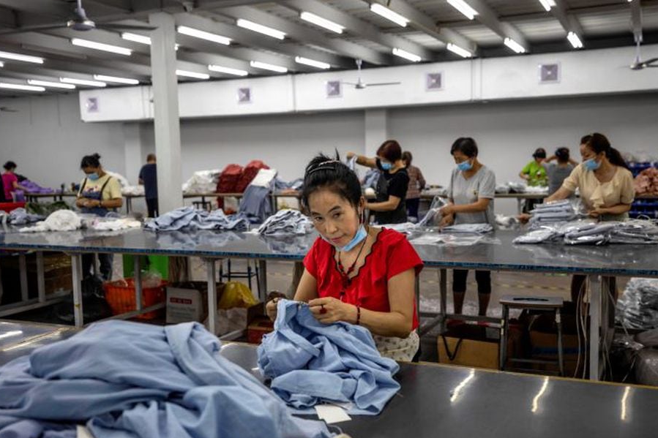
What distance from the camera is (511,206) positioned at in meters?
12.5

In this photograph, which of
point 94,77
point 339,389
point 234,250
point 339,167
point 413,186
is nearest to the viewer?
point 339,389

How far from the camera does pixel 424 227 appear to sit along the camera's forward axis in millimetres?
5050

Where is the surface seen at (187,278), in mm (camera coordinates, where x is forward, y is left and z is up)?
(5775, 1301, -544)

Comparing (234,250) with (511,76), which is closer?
(234,250)

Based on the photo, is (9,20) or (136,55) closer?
(9,20)

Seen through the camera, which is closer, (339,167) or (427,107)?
(339,167)

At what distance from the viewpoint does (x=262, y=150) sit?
14567 millimetres

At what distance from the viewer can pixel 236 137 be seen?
14.9 metres

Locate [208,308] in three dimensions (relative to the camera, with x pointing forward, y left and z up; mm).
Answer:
(4920, 943, -704)

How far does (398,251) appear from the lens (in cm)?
218

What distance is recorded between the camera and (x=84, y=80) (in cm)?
1377

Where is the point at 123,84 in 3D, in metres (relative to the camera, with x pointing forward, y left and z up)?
(14.58, 4.74, 3.10)

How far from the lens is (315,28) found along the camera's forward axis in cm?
1022

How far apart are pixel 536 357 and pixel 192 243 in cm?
252

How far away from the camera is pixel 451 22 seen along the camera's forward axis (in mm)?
9946

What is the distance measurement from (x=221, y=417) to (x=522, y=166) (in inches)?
474

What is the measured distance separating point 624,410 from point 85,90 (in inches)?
611

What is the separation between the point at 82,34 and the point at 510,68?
7.19m

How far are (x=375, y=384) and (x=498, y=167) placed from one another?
37.6ft

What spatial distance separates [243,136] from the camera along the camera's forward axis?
14.8 meters

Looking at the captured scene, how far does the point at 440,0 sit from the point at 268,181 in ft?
11.3

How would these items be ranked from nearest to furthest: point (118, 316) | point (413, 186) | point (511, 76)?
1. point (118, 316)
2. point (413, 186)
3. point (511, 76)
